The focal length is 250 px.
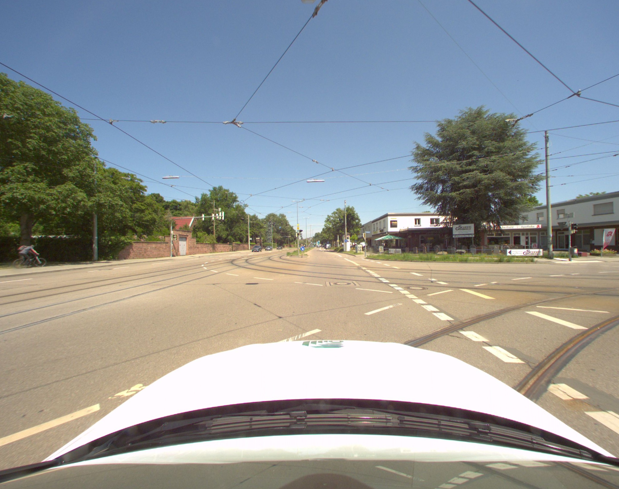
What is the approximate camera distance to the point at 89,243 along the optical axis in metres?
26.9

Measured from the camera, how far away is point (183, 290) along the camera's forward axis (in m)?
8.60

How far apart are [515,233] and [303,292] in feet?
146

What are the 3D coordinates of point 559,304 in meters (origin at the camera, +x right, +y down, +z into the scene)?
(6.10, 1.44, 5.95)

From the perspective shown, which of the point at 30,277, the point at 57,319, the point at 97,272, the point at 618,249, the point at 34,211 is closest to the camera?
the point at 57,319

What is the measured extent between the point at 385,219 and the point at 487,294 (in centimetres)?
4076

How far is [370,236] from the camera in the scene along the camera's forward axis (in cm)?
6024

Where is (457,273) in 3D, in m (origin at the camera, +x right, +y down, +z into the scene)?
(7.74, 1.47, 12.91)

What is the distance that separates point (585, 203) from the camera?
3083cm

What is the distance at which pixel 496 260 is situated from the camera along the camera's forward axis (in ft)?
69.6

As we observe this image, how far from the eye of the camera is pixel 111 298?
754 cm

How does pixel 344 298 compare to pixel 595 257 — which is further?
pixel 595 257

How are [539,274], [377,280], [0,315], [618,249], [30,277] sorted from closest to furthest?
[0,315] → [377,280] → [539,274] → [30,277] → [618,249]

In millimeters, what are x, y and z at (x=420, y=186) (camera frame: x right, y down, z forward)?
(15871, -8103, 35457)

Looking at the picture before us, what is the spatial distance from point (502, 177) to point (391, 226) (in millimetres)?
20393

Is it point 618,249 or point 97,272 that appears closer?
point 97,272

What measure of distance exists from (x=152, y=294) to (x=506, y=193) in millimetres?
33383

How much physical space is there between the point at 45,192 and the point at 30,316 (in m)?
19.8

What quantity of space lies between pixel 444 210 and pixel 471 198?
12.6ft

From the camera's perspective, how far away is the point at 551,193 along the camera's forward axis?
22.2m

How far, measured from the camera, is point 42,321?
533 cm

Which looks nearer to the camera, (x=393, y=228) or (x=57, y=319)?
(x=57, y=319)

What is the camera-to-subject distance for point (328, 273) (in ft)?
44.8
